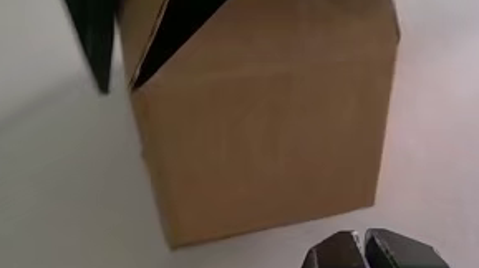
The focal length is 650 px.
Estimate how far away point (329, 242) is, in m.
0.088
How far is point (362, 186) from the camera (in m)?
0.192
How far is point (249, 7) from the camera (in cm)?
13.4
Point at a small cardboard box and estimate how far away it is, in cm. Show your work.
Position in the image: (259, 58)
Edge pixels: (133, 103), (396, 47)
Size in pixels = √((396 − 133)² + (103 − 47)²) = 269 px
True size ≈ 6.0 cm
Distance from the camera = focal length × true size / size in pixels = 650 × 6.0 / 269 = 14.5 cm
